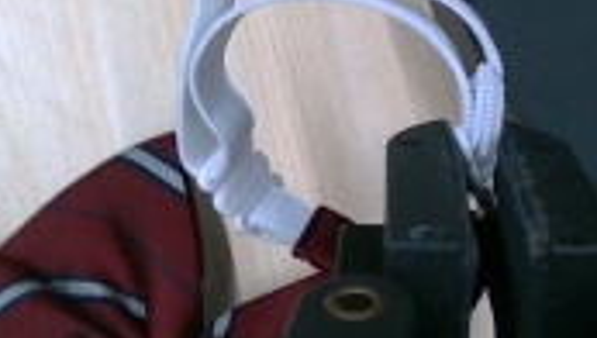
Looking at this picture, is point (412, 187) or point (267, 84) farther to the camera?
point (267, 84)

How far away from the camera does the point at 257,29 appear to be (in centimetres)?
21.2

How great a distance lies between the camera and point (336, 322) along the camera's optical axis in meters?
0.07

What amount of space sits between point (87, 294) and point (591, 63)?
0.480 ft

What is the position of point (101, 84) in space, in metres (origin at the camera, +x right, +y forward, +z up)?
(-0.053, 0.212, 0.023)

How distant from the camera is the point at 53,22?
216 mm

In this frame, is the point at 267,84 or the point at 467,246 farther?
the point at 267,84

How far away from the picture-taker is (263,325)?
7.74 inches

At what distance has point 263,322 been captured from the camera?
19.7 centimetres

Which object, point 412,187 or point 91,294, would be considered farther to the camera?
point 91,294

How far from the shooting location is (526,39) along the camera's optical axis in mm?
203

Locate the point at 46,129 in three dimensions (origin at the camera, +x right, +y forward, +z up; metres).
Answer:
(-0.067, 0.211, 0.011)

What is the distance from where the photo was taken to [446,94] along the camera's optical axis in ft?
0.67

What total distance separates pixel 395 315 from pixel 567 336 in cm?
1.8

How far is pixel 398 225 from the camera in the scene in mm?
78

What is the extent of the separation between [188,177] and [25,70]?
5.5 centimetres

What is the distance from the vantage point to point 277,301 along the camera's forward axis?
19.7 cm

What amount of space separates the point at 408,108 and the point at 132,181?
75 millimetres

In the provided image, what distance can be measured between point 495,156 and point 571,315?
0.03 metres

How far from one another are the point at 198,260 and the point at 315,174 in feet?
0.12

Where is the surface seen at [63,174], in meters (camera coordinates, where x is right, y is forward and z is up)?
(-0.061, 0.209, -0.001)
